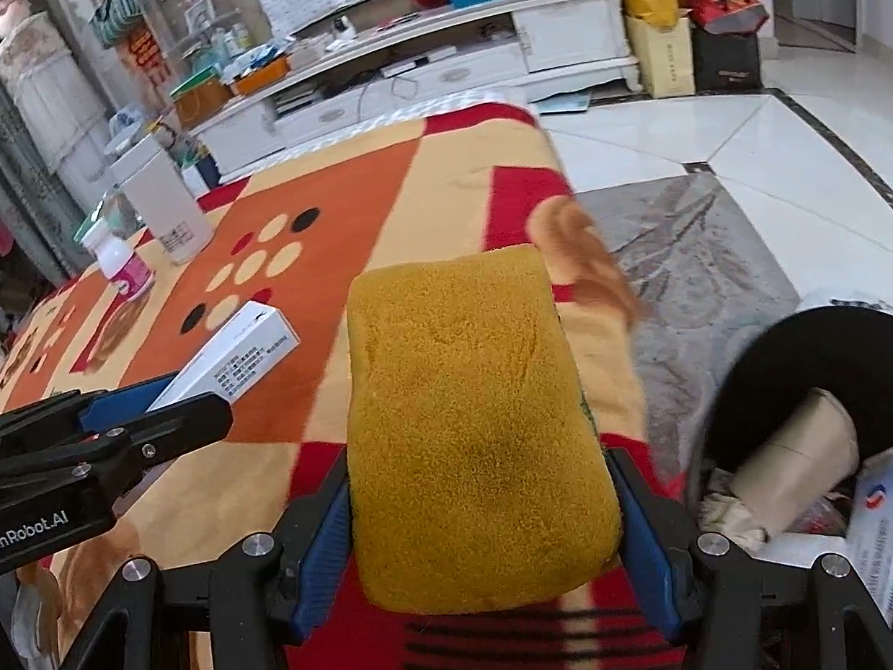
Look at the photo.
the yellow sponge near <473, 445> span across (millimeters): 58
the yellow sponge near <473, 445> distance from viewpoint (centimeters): 9.8
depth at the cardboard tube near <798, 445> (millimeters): 213
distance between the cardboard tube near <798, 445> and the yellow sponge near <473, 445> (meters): 0.230
